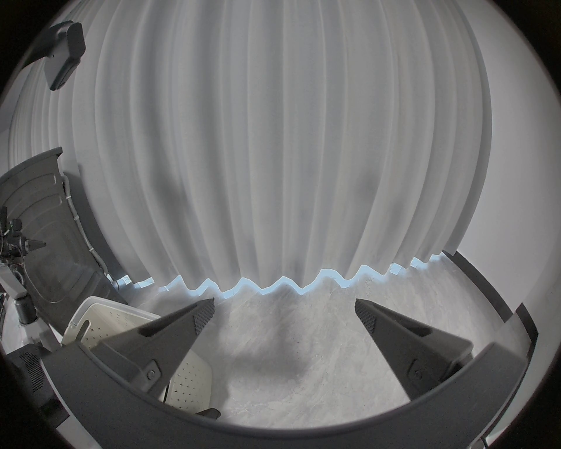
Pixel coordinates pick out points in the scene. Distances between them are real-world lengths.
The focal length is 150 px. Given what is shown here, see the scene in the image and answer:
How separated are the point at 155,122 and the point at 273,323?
2.908 ft

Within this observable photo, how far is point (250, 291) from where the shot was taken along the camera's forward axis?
735 millimetres

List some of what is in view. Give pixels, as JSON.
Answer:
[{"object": "plain wall", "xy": [514, 193]}]

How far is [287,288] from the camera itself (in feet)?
2.474

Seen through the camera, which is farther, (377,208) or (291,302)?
(291,302)

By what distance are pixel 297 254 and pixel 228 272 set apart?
0.325 metres

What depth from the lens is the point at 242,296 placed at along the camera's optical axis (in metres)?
0.704

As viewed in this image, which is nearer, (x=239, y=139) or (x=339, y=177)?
(x=239, y=139)

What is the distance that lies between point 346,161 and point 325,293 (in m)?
0.614

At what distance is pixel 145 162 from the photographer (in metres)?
0.383

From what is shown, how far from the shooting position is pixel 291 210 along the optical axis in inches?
22.39

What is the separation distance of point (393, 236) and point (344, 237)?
0.274 m

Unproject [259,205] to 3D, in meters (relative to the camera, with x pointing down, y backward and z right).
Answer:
(-0.065, -0.515, -0.075)

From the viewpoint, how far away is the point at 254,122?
15.07 inches

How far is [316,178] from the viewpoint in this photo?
46.7cm

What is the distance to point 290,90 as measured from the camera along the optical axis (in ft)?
1.160

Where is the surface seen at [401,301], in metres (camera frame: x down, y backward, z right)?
(0.401, -0.606, 0.628)

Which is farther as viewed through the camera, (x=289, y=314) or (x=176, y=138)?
(x=289, y=314)
